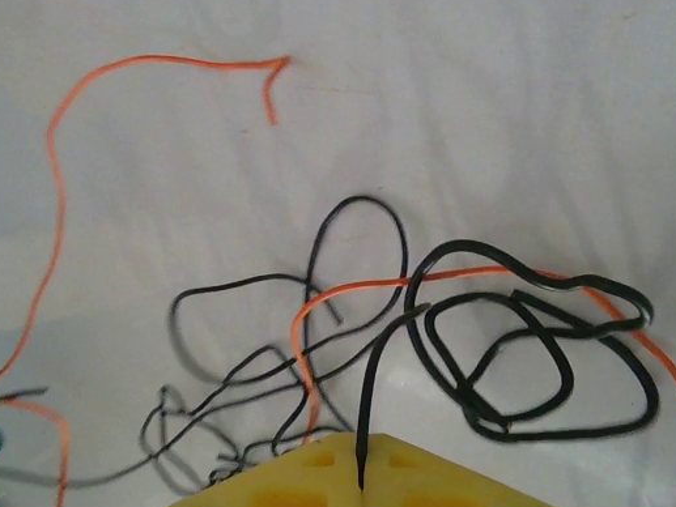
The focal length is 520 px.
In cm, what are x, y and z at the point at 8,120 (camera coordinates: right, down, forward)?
(-16.6, -6.7, 26.5)

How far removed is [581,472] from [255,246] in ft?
0.405

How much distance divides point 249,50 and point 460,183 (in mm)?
86

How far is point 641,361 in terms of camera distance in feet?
0.393

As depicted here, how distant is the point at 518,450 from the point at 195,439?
13.9 cm

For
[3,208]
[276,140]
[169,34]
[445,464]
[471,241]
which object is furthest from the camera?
[3,208]

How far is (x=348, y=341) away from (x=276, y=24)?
10.4cm

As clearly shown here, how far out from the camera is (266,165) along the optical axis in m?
0.176

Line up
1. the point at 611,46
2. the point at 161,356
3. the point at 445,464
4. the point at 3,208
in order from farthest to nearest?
the point at 3,208
the point at 161,356
the point at 611,46
the point at 445,464

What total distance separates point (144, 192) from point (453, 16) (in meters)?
0.140

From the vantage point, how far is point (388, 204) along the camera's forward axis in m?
0.152

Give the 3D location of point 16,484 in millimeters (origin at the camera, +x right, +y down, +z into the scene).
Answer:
(-204, 147, 325)

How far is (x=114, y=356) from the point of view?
0.797 ft

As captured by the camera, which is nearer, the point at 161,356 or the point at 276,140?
the point at 276,140

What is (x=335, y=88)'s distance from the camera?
158mm

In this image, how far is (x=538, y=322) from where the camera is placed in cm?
13.2

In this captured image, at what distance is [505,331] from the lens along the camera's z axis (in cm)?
13.8

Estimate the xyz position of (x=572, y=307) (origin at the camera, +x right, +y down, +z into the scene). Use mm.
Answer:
(59, 14, 127)

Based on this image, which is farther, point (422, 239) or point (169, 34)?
point (169, 34)

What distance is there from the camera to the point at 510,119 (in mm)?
130

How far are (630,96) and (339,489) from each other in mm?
105

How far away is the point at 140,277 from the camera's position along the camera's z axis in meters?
0.224

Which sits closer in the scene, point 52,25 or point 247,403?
point 247,403
